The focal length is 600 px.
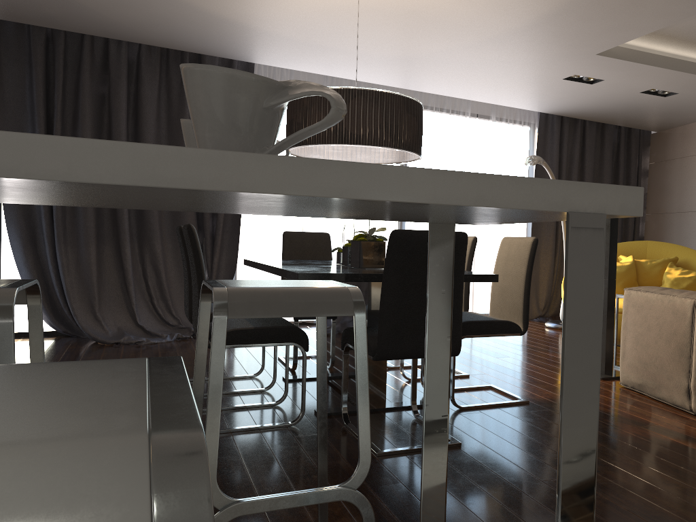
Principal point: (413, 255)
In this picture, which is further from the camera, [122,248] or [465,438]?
[122,248]

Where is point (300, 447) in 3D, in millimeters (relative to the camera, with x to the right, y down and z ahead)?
(-498, 841, 2612)

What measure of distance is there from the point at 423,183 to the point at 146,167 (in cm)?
29

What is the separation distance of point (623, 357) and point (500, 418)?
1.17 m

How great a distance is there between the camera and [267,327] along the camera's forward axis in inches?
112

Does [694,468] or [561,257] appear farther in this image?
[561,257]

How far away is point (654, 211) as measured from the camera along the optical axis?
8114mm

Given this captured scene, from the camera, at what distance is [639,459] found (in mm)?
2593

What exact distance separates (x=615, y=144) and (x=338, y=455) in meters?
6.68

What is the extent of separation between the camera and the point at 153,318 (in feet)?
17.3

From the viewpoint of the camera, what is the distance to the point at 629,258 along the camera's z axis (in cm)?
610

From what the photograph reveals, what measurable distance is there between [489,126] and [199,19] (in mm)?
3896

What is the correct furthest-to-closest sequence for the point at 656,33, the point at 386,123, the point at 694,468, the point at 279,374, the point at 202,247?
1. the point at 202,247
2. the point at 656,33
3. the point at 279,374
4. the point at 386,123
5. the point at 694,468

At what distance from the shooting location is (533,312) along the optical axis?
7.31 m

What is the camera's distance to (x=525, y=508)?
6.81ft

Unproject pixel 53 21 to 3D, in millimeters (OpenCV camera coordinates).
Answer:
(-2735, -1774, 4541)

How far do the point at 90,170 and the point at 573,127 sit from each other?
24.9ft

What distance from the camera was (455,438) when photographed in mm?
2806

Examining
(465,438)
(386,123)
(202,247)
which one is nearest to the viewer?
(465,438)

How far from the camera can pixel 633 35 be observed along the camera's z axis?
4.45 metres

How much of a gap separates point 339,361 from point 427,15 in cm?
245

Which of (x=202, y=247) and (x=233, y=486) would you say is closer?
(x=233, y=486)

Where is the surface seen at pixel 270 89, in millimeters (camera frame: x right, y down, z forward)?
(-175, -202, 730)
